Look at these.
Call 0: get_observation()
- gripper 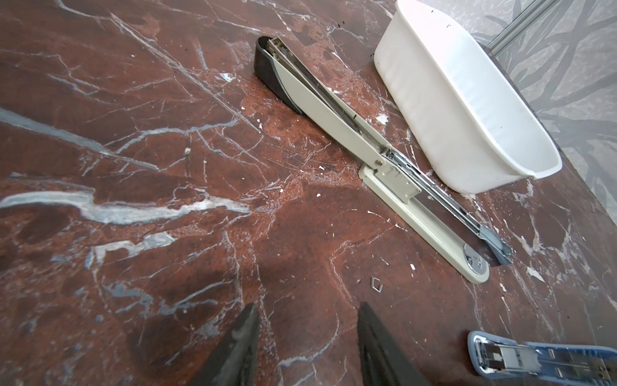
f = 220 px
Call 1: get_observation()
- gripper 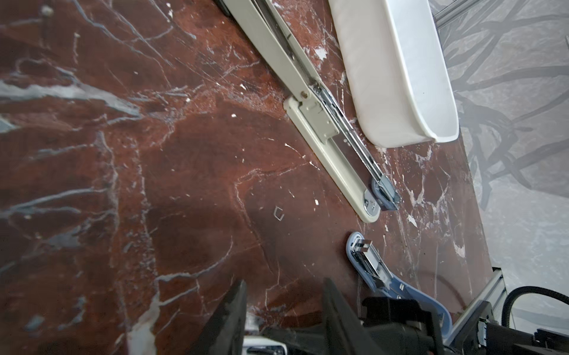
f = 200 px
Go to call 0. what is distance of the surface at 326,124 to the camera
0.192 m
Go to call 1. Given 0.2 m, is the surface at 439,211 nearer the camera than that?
no
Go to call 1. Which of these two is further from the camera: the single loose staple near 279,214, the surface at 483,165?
the surface at 483,165
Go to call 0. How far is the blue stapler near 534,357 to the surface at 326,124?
0.228 m
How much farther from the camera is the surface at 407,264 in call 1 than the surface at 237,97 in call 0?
0.072 m
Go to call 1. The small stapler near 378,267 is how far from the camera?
0.187 m
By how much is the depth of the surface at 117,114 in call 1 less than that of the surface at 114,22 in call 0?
0.060 m
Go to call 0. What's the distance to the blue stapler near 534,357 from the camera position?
0.159 m
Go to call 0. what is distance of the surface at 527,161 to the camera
0.270 m
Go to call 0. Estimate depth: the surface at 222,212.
0.139 m
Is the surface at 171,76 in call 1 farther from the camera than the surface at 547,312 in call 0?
no
